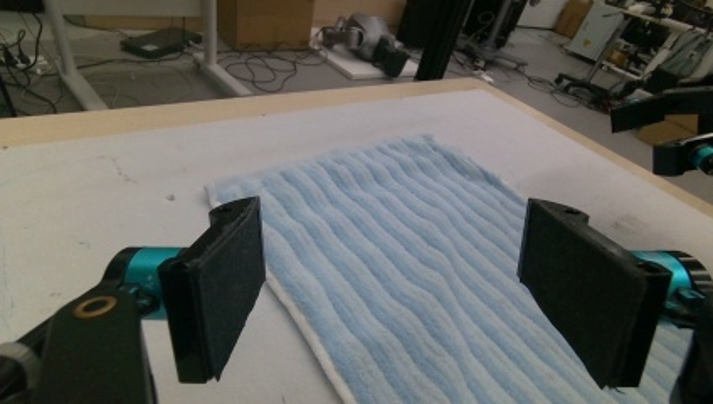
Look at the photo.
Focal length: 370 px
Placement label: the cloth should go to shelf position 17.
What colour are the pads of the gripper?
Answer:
The pads of the gripper are black.
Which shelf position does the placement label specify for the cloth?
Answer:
Shelf position 17.
Quick one: depth of the towel located at (404,244)?
Answer:
27.1 cm.
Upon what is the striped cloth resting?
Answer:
The striped cloth is resting on the tabletop.
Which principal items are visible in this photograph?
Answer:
Gripper jaws, a towel, a table, cardboard boxes and cables.
Looking at this photo, what's the depth of the point at (84,56)?
Answer:
167.0 cm.
